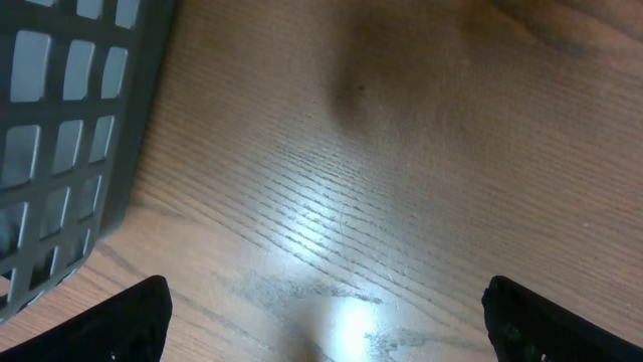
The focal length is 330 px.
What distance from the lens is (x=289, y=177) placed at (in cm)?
21.5

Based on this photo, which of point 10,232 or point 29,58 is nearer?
point 29,58

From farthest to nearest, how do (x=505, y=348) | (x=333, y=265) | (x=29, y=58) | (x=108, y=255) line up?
(x=108, y=255), (x=333, y=265), (x=29, y=58), (x=505, y=348)

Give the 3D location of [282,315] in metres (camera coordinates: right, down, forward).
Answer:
(-0.030, 0.098, 0.240)

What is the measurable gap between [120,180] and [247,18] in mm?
132

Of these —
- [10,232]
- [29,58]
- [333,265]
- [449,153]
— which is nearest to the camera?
[29,58]

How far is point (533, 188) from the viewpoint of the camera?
0.19 metres

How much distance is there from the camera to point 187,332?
25.8 cm

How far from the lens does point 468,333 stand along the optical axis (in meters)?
0.22

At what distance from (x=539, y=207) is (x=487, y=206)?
0.03 meters

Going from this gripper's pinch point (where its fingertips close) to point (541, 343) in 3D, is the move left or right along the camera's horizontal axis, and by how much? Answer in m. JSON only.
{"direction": "right", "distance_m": 0.046}

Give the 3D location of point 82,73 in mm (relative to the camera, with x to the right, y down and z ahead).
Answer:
(-105, -47, 141)

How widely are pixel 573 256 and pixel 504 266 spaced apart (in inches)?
1.55

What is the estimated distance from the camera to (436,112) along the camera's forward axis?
19.1 cm

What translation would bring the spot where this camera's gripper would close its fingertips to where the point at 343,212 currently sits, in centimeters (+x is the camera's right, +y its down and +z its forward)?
(1.4, -1.4, 11.9)

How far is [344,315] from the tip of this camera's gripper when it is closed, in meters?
0.15

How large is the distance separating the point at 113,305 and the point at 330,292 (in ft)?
0.56

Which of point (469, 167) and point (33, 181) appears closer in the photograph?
point (33, 181)

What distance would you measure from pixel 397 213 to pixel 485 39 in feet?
0.37

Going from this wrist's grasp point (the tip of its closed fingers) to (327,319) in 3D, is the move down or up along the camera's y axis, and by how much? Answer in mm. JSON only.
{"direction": "down", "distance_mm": 65}

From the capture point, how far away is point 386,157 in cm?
20.2

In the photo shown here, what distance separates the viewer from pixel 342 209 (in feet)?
0.70

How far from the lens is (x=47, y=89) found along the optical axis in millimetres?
126

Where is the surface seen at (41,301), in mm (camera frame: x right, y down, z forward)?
(-240, 101, 275)

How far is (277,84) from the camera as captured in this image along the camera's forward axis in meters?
0.20

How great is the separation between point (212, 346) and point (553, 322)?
25.5 centimetres

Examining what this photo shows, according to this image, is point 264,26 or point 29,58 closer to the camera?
point 29,58
